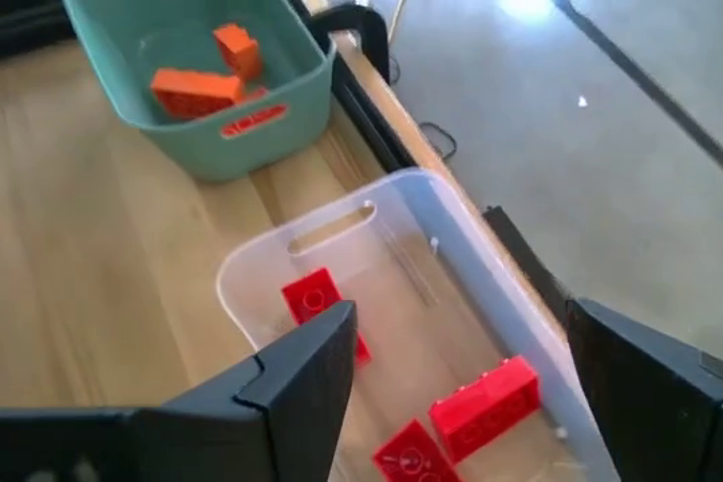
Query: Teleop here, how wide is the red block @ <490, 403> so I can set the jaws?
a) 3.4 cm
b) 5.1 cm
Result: a) 3.4 cm
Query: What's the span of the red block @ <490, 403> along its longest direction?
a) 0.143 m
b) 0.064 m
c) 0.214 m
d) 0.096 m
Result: b) 0.064 m
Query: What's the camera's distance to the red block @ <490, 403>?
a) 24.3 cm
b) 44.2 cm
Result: a) 24.3 cm
